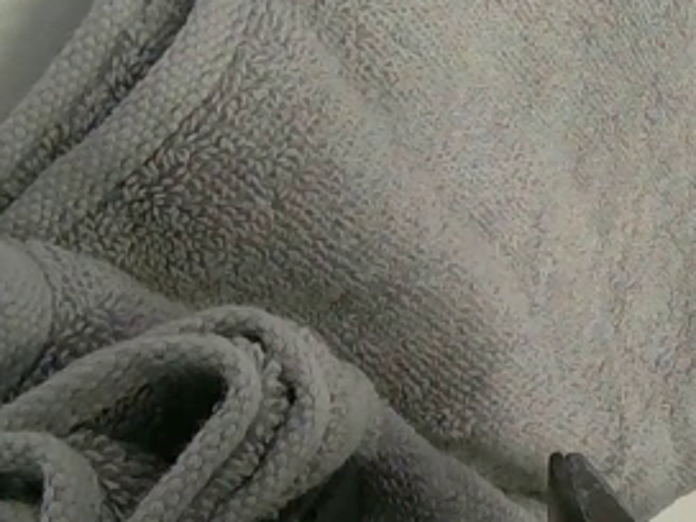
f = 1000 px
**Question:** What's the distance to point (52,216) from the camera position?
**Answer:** Approx. 127 mm

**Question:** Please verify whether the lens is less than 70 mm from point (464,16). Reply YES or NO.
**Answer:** NO

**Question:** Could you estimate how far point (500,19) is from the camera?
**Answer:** Approx. 170 mm

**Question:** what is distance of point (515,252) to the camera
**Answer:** Approx. 177 mm

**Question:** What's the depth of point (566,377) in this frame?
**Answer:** Approx. 185 mm

